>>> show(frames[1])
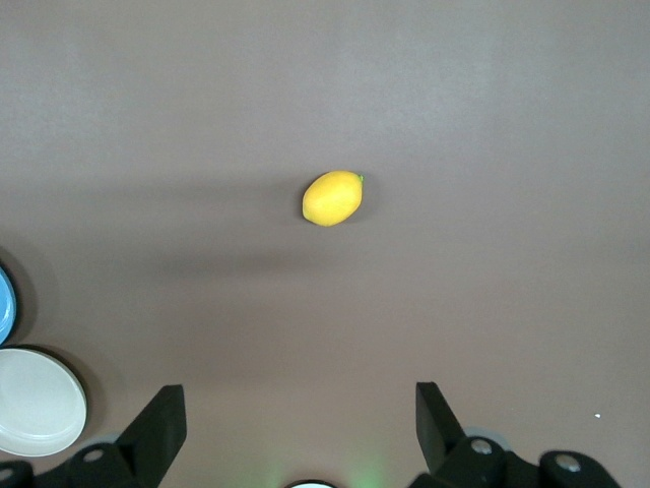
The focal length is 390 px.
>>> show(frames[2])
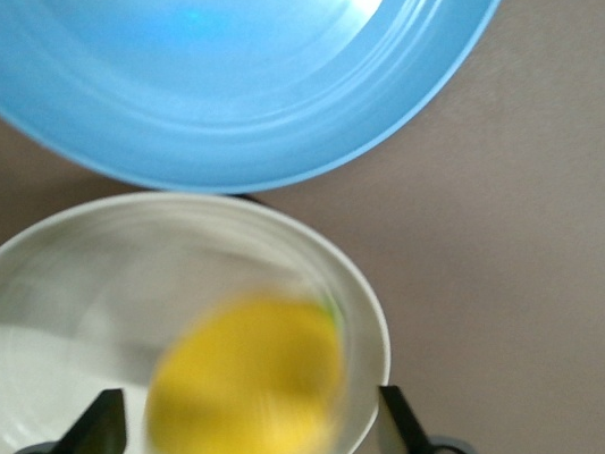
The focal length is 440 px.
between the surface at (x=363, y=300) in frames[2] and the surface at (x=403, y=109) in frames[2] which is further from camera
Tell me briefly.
My answer is the surface at (x=363, y=300) in frames[2].
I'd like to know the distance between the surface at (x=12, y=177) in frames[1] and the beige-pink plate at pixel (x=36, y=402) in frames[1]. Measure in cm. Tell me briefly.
Estimated: 36.4 cm.
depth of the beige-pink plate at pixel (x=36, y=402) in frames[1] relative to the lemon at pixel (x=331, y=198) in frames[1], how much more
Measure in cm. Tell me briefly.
By about 14.2 cm.
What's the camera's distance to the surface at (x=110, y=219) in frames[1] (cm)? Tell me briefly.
It's roughly 56.6 cm from the lens.
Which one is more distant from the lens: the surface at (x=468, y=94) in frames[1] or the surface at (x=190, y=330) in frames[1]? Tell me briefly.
The surface at (x=190, y=330) in frames[1] is farther.
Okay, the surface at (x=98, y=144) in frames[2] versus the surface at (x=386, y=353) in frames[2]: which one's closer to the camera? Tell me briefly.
the surface at (x=98, y=144) in frames[2]
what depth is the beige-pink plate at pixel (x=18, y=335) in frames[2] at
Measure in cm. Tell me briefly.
18.4 cm.
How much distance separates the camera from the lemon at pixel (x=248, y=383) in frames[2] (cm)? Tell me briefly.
Approximately 19.2 cm.
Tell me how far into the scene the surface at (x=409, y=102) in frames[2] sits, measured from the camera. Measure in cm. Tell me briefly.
The camera is 16.7 cm from the surface at (x=409, y=102) in frames[2].
